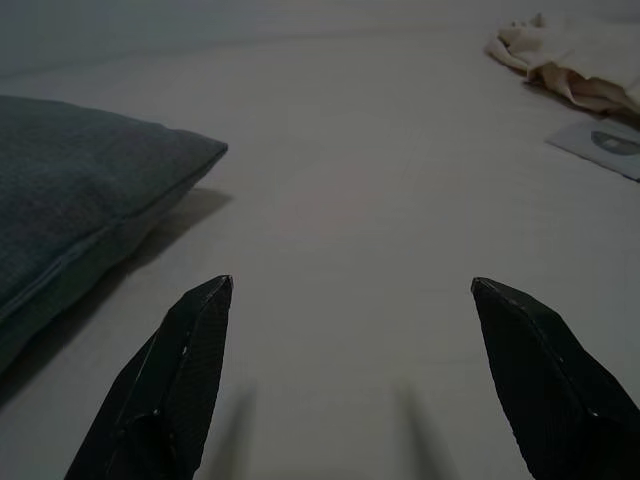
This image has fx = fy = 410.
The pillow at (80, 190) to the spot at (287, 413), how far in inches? 6.2
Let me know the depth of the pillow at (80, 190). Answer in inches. 8.4
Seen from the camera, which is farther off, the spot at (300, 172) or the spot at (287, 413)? spot at (300, 172)
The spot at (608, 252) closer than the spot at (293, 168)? yes
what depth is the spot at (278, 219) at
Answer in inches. 12.2
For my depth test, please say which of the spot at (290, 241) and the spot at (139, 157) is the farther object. spot at (290, 241)
